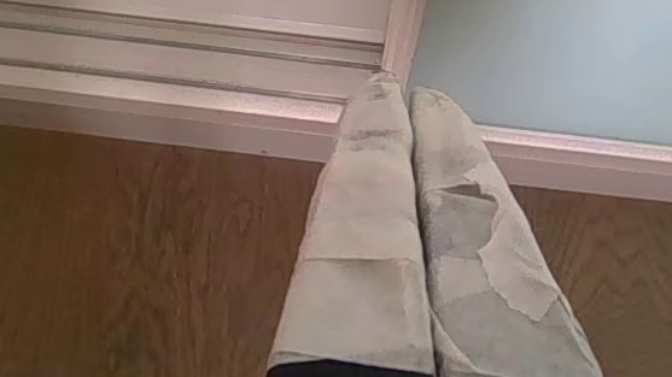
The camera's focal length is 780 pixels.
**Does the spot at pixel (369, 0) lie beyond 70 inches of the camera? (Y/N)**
N.

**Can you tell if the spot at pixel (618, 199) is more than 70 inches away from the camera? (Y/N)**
N.

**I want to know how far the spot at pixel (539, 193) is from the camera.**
About 30.7 inches.

